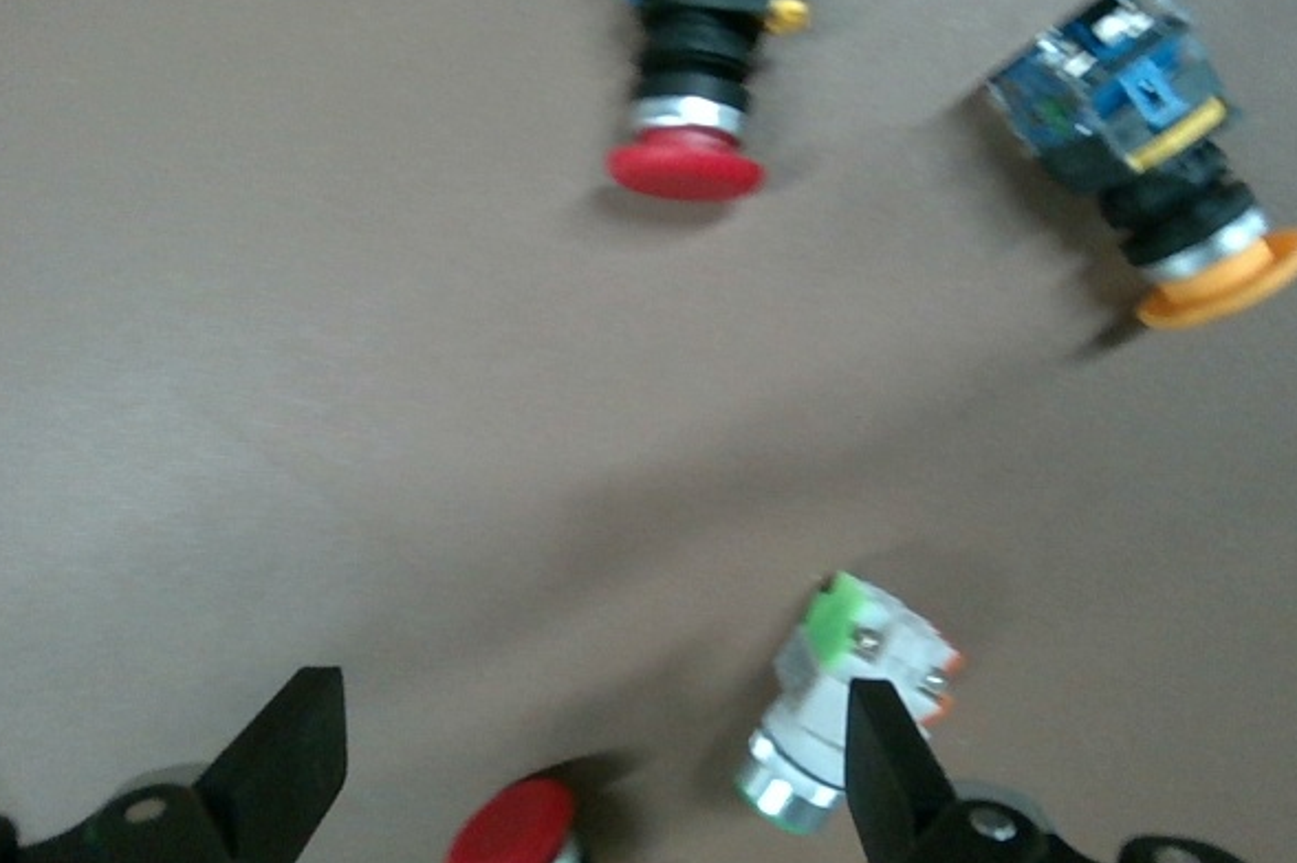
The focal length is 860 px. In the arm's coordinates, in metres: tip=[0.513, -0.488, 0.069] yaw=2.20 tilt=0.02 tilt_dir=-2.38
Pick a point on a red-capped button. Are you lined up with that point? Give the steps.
Red-capped button: pixel (514, 839)
Going straight down, the gripper lands at: (614, 607)
Error right in the picture ≈ -0.027 m
Error up in the picture ≈ -0.056 m
Picture right, in the arm's axes = (cos(yaw), sin(yaw)) = (cos(2.20), sin(2.20)) = (-0.589, 0.808)
Picture up, in the arm's axes = (-sin(yaw), cos(yaw)) = (-0.808, -0.589)
Move = error right * picture right + error up * picture up = -0.027 * (-0.589, 0.808) + (-0.056) * (-0.808, -0.589) = (0.061, 0.011) m
Target = tip + move = (0.513, -0.488) + (0.061, 0.011) = (0.574, -0.477) m
Length of the move = sqrt(0.061^2 + 0.011^2) = 0.062 m
Lined up (within 0.02 m)? 0.062 >= 0.02, so no
